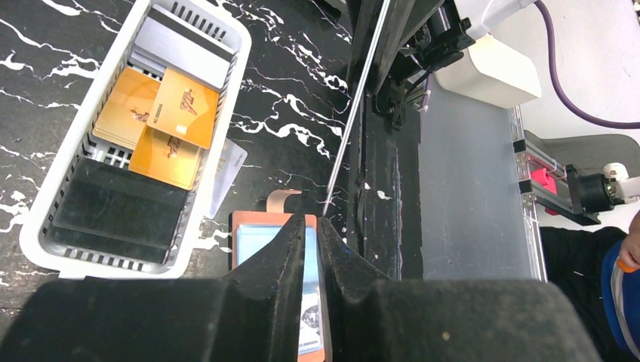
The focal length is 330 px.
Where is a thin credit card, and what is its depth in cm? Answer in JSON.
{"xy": [123, 117], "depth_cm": 27.3}
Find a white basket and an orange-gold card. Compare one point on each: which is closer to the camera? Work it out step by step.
White basket: pixel (78, 263), depth ≈ 21.8 cm
Orange-gold card: pixel (183, 109), depth ≈ 29.5 cm
Depths: 21.8 < 29.5
Closer to the camera: white basket
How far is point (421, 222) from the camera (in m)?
0.515
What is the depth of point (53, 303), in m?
0.032
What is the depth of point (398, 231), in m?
0.476
